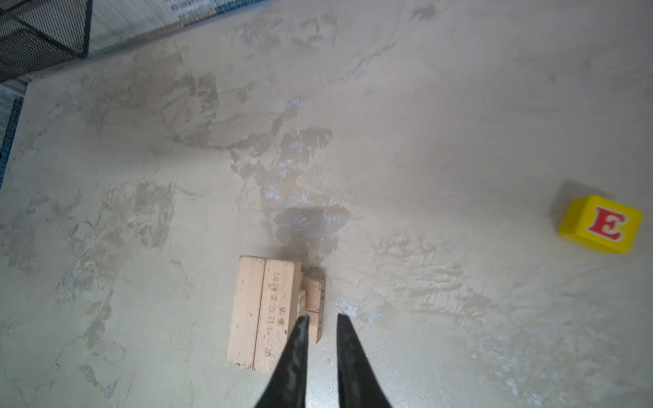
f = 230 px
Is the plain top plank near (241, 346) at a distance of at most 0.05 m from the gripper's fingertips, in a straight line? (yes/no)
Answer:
No
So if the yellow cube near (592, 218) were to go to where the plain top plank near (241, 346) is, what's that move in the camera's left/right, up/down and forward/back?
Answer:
0.245 m left / 0.091 m down / 0.016 m forward
